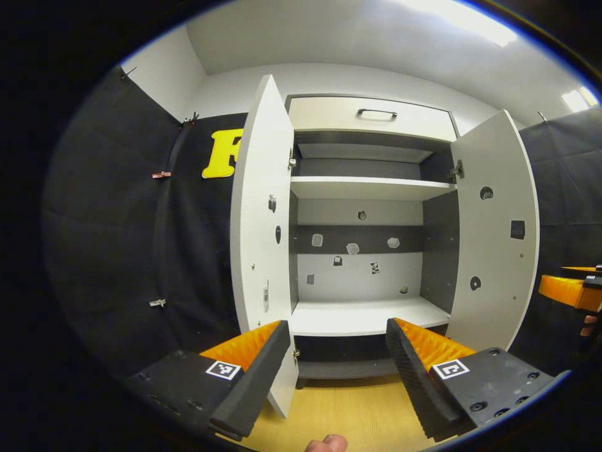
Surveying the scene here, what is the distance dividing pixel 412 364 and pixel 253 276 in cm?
23.6

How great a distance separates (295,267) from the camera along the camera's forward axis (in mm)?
707

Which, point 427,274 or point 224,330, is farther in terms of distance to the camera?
point 224,330

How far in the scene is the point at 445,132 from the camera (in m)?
0.42

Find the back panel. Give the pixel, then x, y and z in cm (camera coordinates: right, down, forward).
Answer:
(351, 248), at (19.4, 9.9, 76.8)

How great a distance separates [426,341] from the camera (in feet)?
0.28

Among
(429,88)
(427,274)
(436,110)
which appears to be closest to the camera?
(436,110)

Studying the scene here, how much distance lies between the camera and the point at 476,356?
4.5 cm

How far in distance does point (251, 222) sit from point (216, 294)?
32.42 inches

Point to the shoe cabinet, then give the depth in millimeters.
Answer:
[370,188], 563 millimeters

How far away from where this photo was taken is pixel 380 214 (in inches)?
29.71

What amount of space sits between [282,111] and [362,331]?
645mm

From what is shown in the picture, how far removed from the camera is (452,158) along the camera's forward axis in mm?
438

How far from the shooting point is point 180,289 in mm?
895

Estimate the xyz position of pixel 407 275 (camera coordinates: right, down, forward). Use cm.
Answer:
(42.8, 23.3, 73.0)

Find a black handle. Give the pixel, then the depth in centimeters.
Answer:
(376,113), 47.0 centimeters

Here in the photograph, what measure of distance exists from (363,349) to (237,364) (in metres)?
0.74

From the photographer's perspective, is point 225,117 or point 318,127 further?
point 225,117

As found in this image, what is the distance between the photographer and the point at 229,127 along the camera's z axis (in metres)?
0.92

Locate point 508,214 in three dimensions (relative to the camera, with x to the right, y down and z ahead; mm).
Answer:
(376, -29, 223)
